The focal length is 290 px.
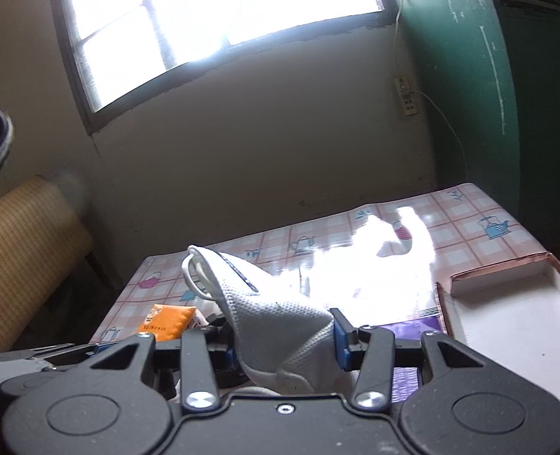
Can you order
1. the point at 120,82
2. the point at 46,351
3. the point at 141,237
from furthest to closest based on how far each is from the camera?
the point at 141,237 > the point at 120,82 > the point at 46,351

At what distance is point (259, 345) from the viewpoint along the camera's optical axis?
4.07 inches

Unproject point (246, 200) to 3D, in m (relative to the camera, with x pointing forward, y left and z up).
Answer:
(1.200, 0.141, 0.113)

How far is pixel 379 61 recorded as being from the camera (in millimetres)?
939

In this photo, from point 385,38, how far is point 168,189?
3.566ft

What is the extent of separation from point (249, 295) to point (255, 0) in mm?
1215

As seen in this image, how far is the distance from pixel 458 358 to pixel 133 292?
67.8 cm

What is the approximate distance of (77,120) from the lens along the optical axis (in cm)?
101.2

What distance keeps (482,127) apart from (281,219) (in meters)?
0.86

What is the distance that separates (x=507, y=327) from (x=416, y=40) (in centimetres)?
101.6

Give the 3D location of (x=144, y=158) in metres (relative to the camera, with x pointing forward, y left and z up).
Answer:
(1.112, 0.574, 0.300)

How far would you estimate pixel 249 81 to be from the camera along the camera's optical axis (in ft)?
3.27

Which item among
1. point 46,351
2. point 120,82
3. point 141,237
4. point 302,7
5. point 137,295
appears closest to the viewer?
point 46,351

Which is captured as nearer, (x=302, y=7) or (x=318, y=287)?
(x=318, y=287)

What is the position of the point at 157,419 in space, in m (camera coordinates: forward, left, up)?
(0.045, 0.025, -0.038)

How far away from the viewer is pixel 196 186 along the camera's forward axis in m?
1.17

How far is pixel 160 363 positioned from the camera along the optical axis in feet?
0.27

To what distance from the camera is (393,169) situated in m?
1.13

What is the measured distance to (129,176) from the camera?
114.3 cm

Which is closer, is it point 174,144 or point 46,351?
point 46,351

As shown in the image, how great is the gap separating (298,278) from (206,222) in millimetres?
847

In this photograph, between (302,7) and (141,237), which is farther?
(141,237)

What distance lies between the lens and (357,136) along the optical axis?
107.5cm
